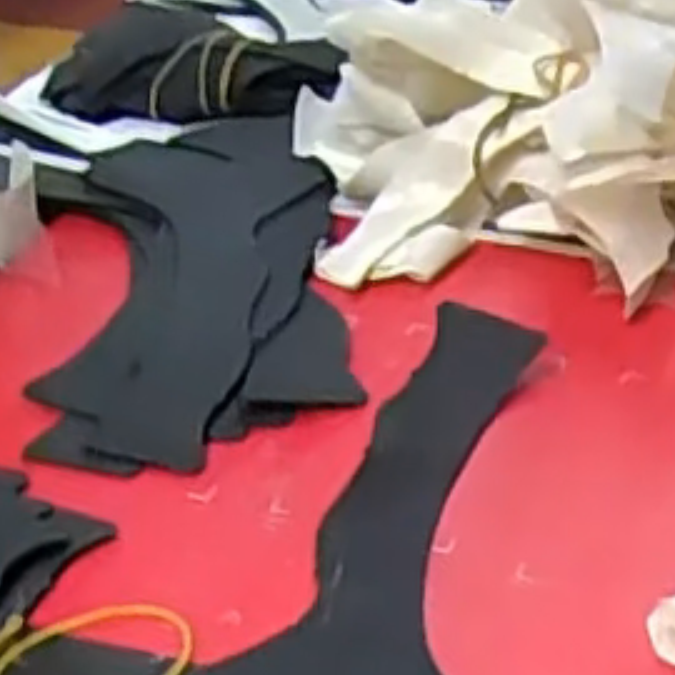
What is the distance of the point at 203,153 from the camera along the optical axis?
585mm

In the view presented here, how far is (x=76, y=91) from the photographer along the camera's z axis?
2.077 ft

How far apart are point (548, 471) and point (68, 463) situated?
5.31 inches

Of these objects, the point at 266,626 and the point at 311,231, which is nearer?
the point at 266,626

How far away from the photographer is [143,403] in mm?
451

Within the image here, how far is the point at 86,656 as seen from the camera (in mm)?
365

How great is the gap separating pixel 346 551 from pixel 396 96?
0.214 meters

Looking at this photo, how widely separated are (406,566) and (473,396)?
0.238 ft

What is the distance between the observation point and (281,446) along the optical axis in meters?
0.429

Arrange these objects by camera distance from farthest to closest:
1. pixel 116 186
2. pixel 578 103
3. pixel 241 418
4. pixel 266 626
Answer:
pixel 116 186
pixel 578 103
pixel 241 418
pixel 266 626

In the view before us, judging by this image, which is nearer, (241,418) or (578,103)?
(241,418)

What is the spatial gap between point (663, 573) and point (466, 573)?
0.050 meters

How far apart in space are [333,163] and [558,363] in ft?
0.464

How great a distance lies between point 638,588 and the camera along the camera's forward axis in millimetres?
374

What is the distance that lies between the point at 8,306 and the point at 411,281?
0.135 meters

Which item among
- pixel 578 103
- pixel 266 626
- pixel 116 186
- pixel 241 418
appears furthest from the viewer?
pixel 116 186

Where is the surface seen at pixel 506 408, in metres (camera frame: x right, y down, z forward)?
(0.049, 0.021, 0.436)

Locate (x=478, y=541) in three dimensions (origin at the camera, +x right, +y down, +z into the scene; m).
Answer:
(0.037, 0.053, 0.388)

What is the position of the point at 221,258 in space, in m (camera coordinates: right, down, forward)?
(-0.040, -0.027, 0.518)

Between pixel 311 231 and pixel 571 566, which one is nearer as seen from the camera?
pixel 571 566

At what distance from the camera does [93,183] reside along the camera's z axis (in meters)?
0.567

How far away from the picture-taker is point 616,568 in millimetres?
381

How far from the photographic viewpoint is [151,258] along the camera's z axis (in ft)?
1.707
